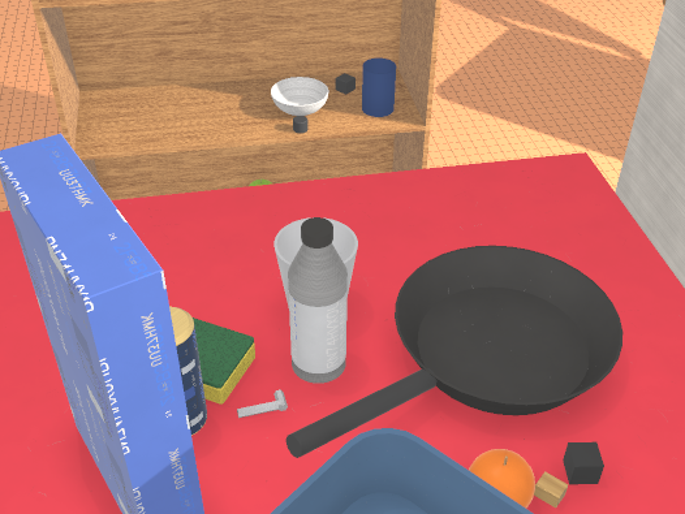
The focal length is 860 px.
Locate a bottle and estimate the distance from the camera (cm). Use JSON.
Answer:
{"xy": [318, 305], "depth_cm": 82.4}

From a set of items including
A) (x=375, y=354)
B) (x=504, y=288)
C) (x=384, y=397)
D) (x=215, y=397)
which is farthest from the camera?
(x=504, y=288)

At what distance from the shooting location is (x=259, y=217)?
1.110m

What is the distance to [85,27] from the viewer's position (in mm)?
1813

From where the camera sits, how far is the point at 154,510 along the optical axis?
2.232 ft

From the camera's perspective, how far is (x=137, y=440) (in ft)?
2.043

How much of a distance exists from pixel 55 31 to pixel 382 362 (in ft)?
3.569

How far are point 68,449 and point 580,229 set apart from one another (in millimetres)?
663

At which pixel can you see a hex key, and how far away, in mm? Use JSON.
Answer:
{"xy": [265, 407], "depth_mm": 861}

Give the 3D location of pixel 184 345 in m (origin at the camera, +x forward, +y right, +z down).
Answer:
(0.765, -0.139, 0.078)

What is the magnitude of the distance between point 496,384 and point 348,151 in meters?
1.302

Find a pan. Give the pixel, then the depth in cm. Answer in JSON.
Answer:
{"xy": [491, 337], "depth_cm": 94.3}

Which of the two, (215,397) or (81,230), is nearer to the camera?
(81,230)

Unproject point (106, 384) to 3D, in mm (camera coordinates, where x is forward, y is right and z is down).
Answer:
(575, -156, 84)

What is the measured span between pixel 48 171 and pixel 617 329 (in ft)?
1.921

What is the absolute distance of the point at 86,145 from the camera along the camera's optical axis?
1.743m

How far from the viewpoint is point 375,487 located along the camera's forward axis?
2.576ft

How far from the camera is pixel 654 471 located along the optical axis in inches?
32.03

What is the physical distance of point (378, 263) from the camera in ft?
3.424

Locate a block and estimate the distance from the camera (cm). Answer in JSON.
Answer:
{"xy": [582, 463], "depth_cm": 78.7}

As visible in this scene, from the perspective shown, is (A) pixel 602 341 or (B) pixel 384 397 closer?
(B) pixel 384 397
